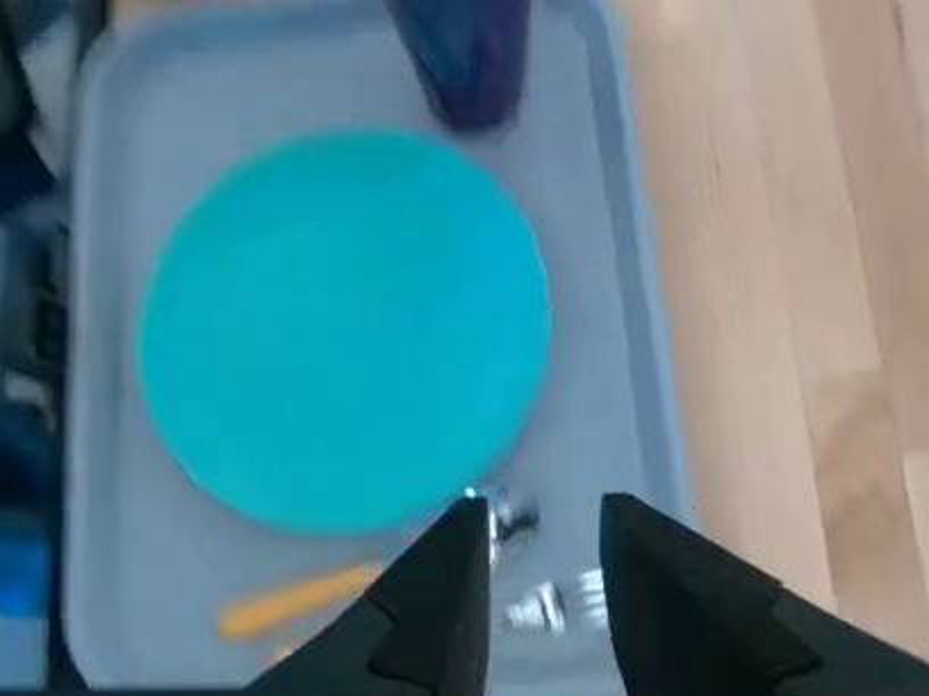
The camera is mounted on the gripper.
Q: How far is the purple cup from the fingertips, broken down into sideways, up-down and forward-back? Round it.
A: Shift 2 cm to the left, 11 cm up and 34 cm forward.
